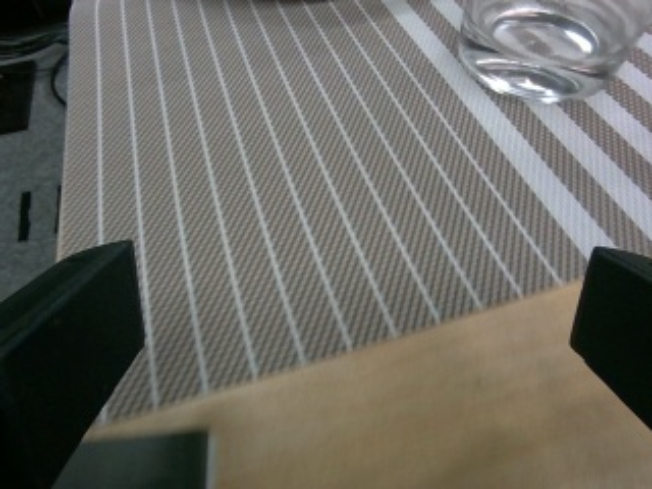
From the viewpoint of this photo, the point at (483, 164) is 0.156m away.
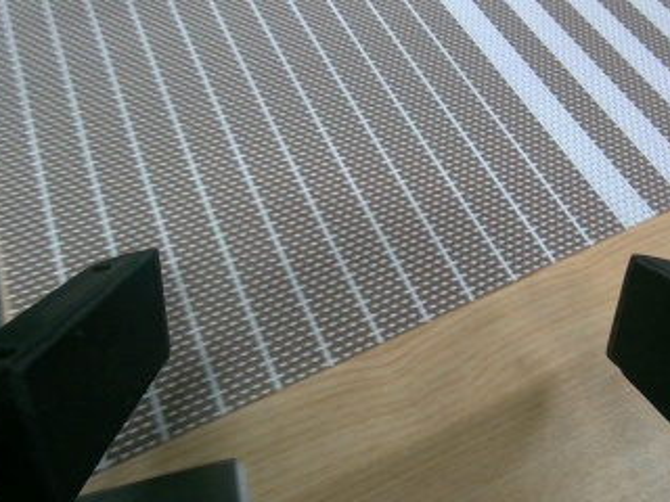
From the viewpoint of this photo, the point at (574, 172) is 0.130m away.
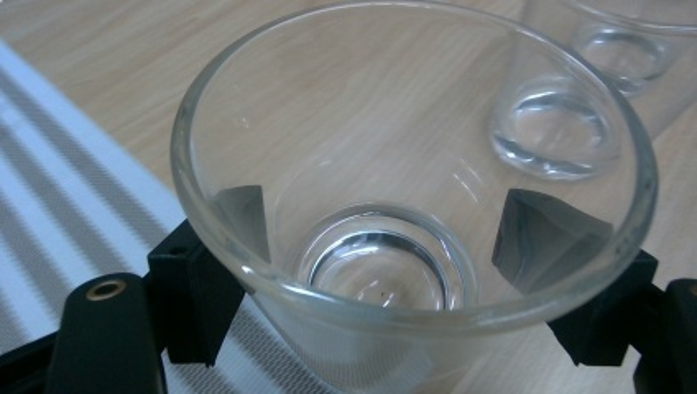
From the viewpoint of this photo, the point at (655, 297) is 0.067m away.
